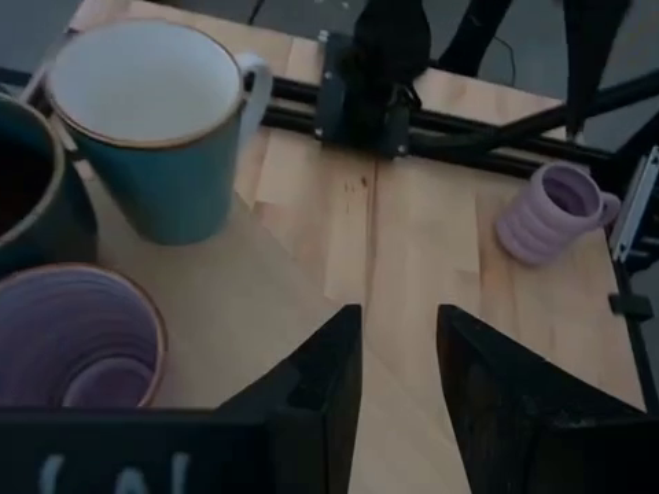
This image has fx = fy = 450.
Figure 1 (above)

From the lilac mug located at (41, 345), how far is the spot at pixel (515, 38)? about 2.569 m
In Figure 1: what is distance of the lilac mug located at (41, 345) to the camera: about 0.228 m
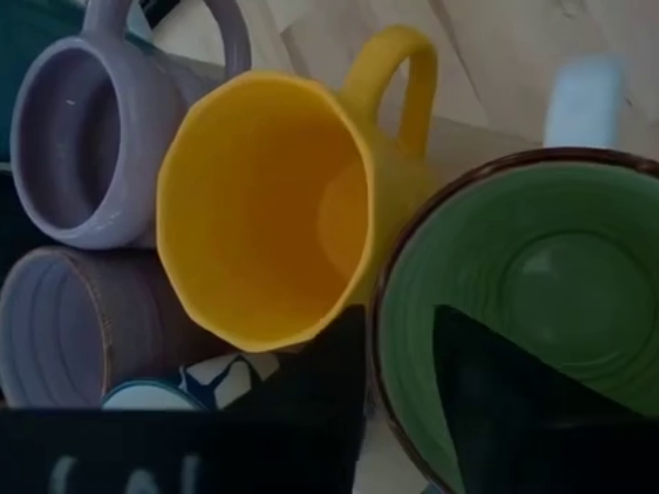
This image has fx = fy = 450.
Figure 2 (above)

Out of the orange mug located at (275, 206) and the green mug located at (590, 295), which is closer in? the green mug
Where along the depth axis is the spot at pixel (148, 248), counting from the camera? about 0.213 m
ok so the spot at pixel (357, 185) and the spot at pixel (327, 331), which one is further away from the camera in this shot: the spot at pixel (357, 185)
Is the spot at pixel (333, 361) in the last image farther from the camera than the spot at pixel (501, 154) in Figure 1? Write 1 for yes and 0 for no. 0
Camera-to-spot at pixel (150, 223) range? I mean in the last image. about 0.178 m
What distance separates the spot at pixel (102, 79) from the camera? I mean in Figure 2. about 0.191 m
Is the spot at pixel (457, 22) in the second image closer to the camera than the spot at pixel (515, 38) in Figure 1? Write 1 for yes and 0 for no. 1
